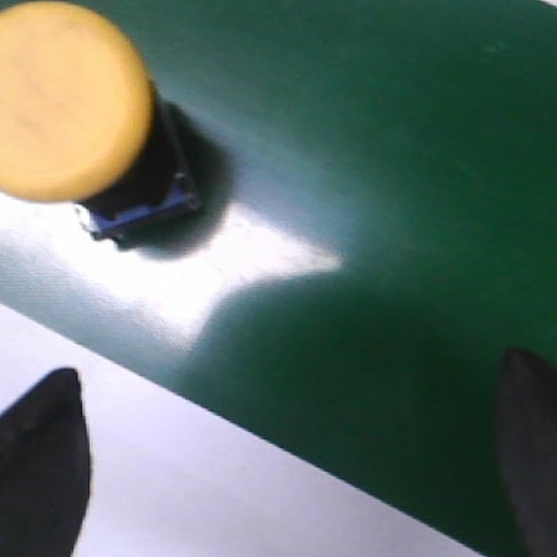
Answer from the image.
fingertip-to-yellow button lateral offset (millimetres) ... 46 left
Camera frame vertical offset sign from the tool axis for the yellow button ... up
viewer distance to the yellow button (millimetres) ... 134
